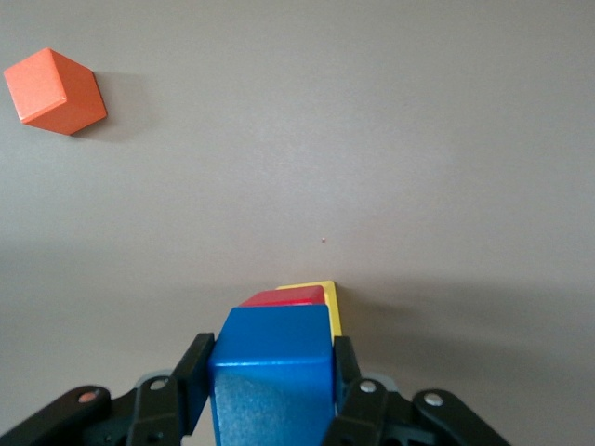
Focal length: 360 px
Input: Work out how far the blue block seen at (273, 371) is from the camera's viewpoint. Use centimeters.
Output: 13.5 centimeters
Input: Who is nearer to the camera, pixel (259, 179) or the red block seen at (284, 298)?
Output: the red block seen at (284, 298)
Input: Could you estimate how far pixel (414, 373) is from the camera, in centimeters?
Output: 29.5 centimeters
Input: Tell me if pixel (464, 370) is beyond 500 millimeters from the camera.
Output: no
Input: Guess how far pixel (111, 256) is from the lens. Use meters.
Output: 0.350 meters
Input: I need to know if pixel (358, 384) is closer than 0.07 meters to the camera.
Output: no
